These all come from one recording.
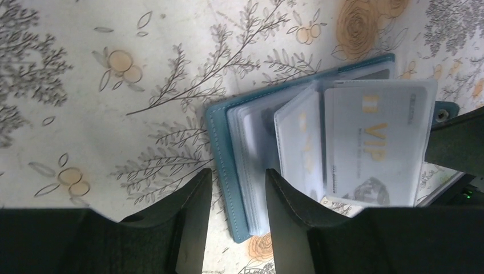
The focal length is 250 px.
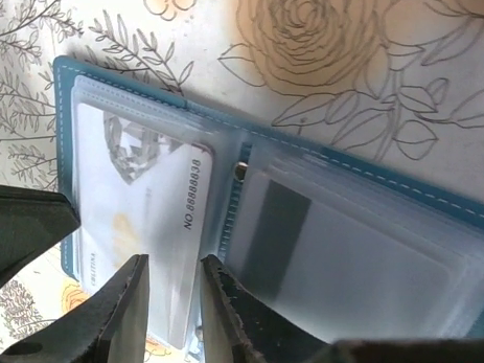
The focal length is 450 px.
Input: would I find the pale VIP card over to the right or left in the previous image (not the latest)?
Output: Right.
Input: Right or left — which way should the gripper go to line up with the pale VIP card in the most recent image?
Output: Left.
